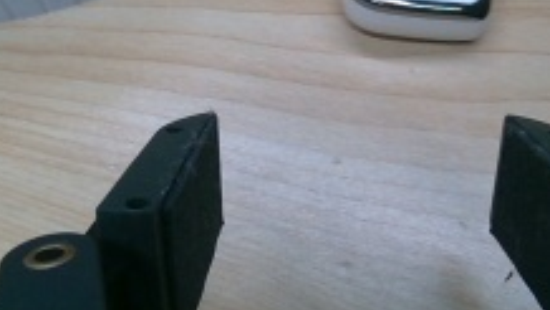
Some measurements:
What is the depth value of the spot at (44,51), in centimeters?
16.7 centimeters
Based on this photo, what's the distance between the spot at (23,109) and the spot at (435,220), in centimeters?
11.5 centimeters
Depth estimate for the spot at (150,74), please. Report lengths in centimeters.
15.8 centimeters
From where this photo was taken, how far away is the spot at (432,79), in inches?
5.8 inches
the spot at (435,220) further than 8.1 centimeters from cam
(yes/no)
yes
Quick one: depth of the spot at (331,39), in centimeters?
15.7 centimeters
